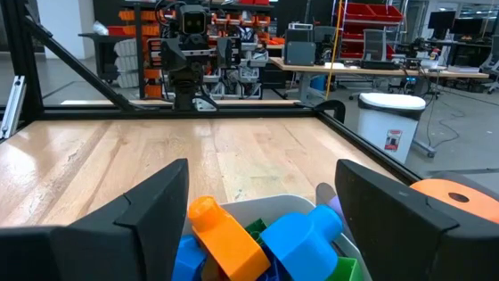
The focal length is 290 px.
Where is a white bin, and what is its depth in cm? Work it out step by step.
Location: (390, 111)
Edge pixels: (360, 111), (414, 131)
Size in the image = sqrt((414 - 360)**2 + (131 - 111)**2) = 58 px
Real size ~ 40.9 cm
Depth = focal length * real size / size in the image = 290 * 40.9 / 58 = 204.5 cm
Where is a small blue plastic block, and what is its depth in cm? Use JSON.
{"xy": [298, 237], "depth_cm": 20.2}
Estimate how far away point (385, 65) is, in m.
2.483
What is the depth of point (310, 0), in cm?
480.4
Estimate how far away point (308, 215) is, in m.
0.227
